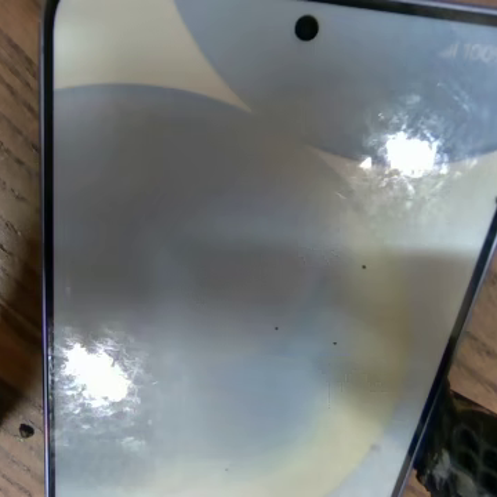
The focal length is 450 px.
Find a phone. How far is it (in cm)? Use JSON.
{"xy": [287, 140], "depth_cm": 7.5}
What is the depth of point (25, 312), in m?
0.09
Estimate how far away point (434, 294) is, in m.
0.09
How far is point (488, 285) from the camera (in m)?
0.09
